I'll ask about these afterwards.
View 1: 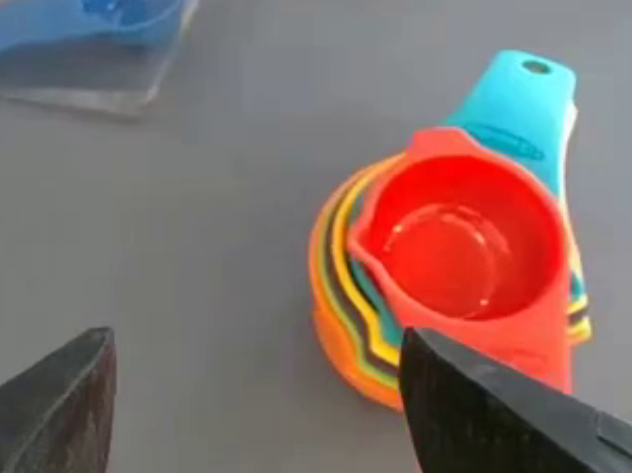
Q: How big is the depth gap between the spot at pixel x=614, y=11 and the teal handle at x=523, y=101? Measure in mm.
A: 116 mm
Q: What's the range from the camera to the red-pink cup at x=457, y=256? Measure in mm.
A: 226 mm
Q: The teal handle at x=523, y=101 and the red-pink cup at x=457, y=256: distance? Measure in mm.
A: 61 mm
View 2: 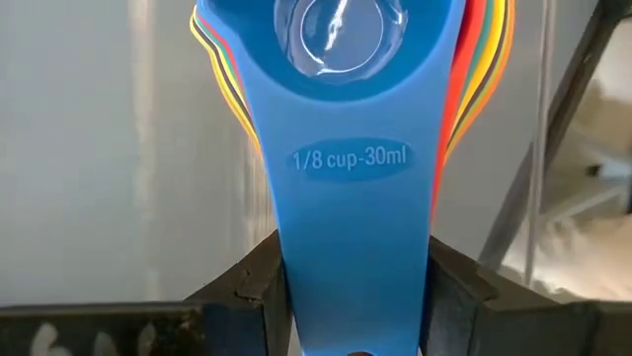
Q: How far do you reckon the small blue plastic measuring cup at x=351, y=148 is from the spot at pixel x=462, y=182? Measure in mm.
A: 196 mm
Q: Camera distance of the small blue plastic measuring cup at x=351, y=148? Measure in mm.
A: 64 mm
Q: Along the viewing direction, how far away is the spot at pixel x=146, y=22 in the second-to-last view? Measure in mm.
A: 326 mm
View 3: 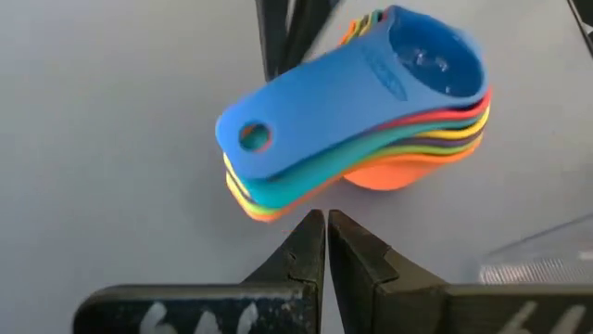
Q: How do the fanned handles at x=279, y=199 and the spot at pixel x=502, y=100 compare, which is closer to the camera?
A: the fanned handles at x=279, y=199
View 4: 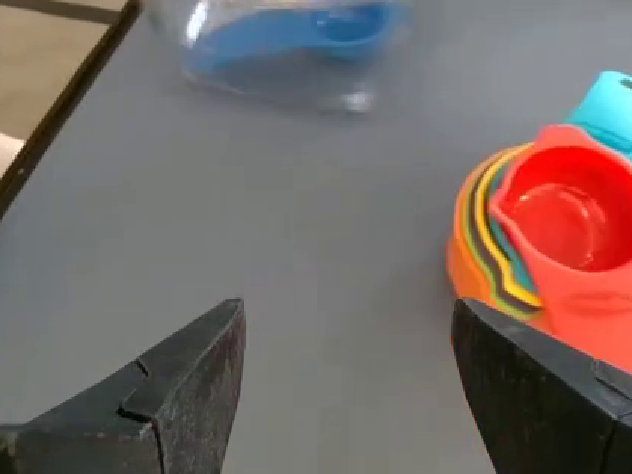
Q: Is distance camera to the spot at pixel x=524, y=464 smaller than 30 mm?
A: no
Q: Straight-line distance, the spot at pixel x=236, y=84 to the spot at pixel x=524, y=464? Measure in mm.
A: 298 mm
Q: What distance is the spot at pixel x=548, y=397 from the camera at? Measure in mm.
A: 73 mm
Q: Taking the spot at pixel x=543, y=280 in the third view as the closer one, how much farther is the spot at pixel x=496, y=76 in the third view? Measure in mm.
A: 91 mm
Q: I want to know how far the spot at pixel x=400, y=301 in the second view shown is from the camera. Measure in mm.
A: 79 mm
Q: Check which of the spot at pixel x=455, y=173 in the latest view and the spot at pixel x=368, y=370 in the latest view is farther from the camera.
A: the spot at pixel x=455, y=173 in the latest view
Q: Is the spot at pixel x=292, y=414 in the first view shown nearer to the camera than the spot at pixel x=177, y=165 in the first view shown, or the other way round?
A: the spot at pixel x=292, y=414 in the first view shown
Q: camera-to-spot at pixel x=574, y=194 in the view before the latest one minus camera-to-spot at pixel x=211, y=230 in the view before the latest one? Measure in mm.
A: 95 mm
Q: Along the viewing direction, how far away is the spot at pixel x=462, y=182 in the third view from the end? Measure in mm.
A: 233 mm
